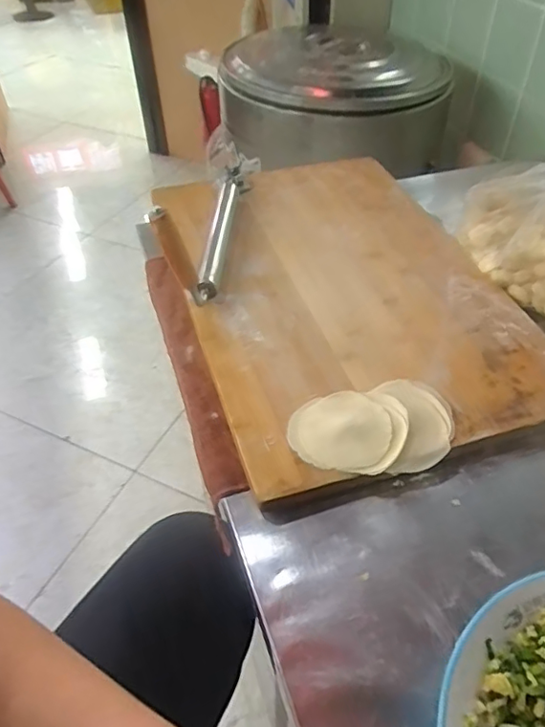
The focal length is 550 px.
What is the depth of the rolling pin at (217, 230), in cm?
61.3
